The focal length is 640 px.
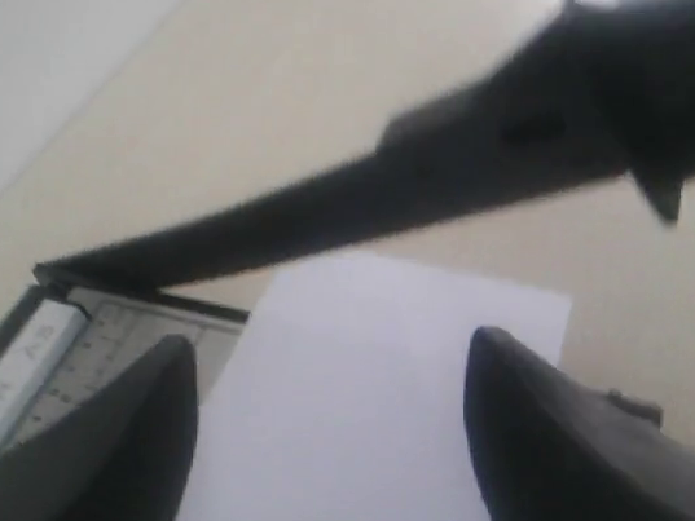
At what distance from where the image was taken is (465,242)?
0.945ft

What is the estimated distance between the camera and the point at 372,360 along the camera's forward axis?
0.720ft

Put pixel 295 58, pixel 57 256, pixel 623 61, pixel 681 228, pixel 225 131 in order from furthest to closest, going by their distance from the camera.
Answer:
pixel 295 58 → pixel 225 131 → pixel 57 256 → pixel 681 228 → pixel 623 61

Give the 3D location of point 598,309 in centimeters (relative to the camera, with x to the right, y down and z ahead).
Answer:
(9.8, 1.9, 25.4)

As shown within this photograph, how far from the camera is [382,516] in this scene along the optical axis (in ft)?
0.611

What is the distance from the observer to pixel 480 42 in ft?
1.252

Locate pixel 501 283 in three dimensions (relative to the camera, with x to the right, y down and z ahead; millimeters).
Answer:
(65, 10, 271)

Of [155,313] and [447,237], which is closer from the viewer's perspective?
[155,313]

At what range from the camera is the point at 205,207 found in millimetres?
338

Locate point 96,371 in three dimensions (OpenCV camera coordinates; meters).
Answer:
(-0.093, 0.041, 0.236)

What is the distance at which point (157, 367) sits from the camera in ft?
0.322

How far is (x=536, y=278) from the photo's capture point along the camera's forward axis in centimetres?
26.8

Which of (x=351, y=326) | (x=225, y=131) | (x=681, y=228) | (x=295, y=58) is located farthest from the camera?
(x=295, y=58)

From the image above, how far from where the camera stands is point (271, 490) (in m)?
0.198

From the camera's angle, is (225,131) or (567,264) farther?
(225,131)

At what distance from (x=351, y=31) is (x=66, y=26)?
18.4 cm

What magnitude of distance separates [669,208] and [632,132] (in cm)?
1.9

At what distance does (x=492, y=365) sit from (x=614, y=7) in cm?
6.6

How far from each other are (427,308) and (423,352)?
18 mm

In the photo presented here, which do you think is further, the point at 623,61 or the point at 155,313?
the point at 155,313

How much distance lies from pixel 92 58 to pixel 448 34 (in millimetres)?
239

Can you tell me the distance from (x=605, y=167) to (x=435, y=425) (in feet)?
0.337

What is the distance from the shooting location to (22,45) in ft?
1.238
